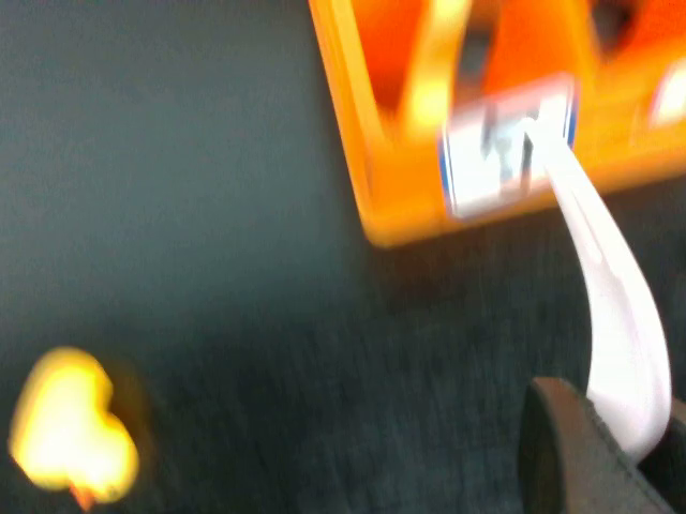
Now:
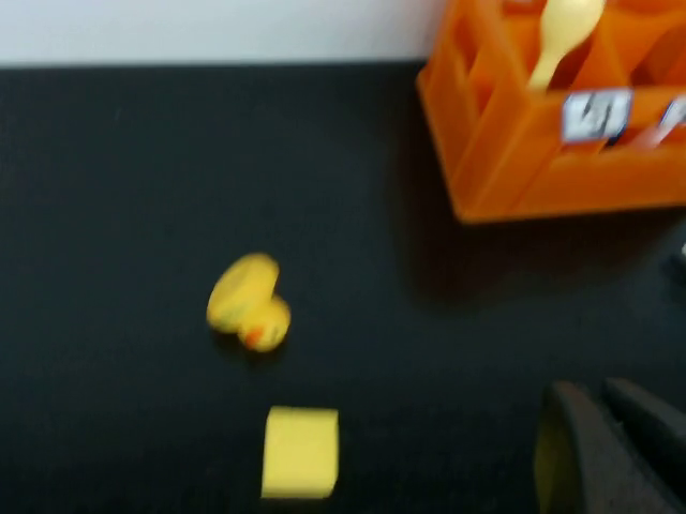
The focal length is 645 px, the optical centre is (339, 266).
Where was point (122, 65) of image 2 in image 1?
out of view
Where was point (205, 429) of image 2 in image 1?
out of view
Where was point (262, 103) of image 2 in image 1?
[100, 69]
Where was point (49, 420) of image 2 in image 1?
out of view
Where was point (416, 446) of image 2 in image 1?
out of view
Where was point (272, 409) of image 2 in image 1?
out of view
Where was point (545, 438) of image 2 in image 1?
on the gripper
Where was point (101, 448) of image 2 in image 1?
out of view
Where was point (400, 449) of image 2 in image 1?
out of view
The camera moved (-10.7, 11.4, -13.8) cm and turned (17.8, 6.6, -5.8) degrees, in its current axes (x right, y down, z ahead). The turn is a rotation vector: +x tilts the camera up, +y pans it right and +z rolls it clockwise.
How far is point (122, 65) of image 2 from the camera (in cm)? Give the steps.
In image 1: out of view, so can't triangulate
Depth by eye ~ 49.9 cm
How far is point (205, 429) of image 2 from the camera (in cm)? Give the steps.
In image 1: out of view, so can't triangulate
Depth by eye ~ 37.1 cm
